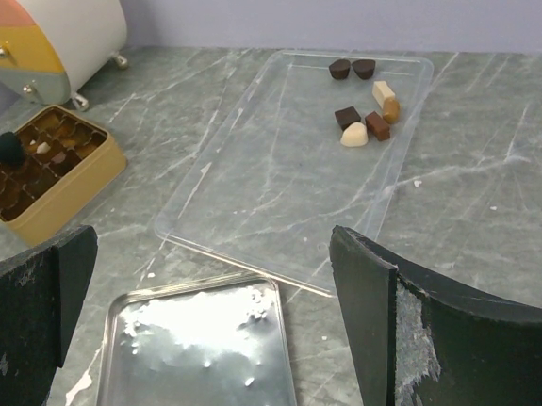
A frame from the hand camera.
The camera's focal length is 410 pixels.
the metal tray located at column 194, row 358 z-depth (cm) = 39
the metal tray located at column 194, row 358 lateral side = left
